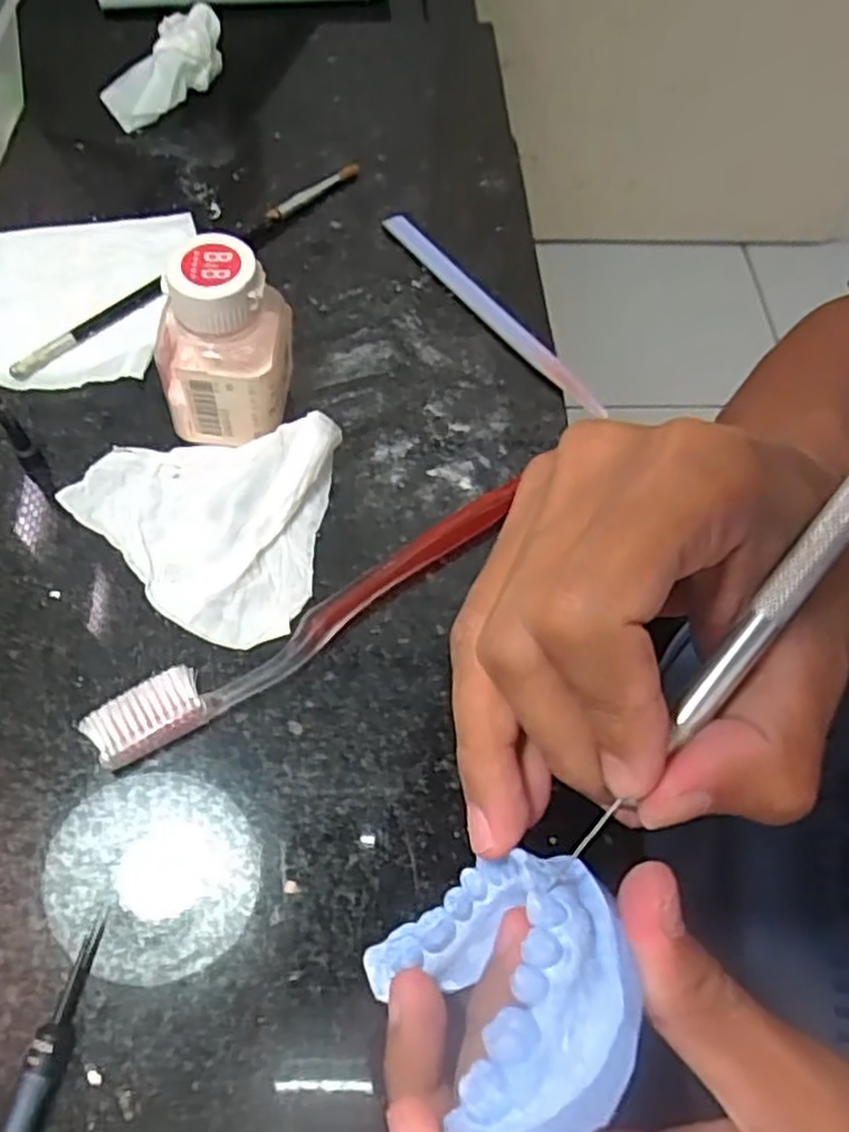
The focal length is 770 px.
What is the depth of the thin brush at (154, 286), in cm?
33.4
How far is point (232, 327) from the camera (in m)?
0.252
